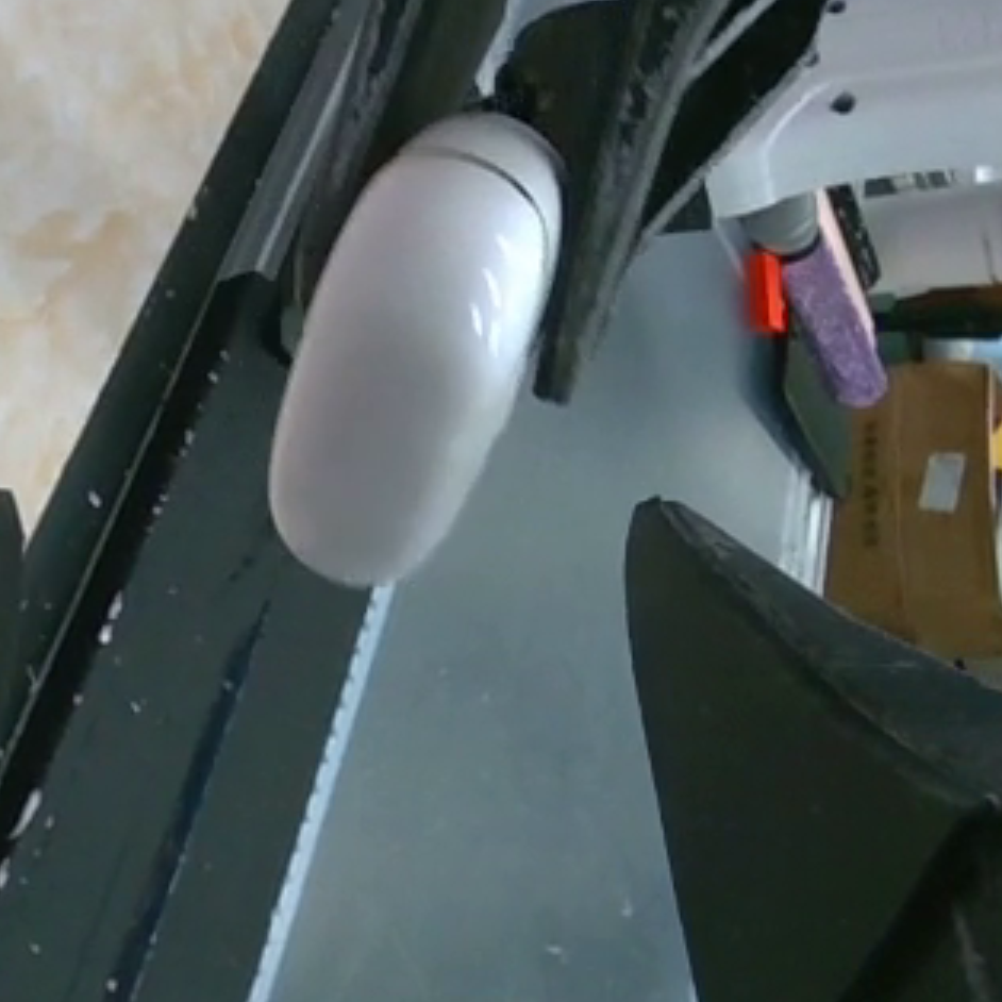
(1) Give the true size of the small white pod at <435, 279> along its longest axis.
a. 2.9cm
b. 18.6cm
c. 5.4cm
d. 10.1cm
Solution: c. 5.4cm
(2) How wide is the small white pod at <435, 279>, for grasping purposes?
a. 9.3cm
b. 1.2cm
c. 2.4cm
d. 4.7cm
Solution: c. 2.4cm
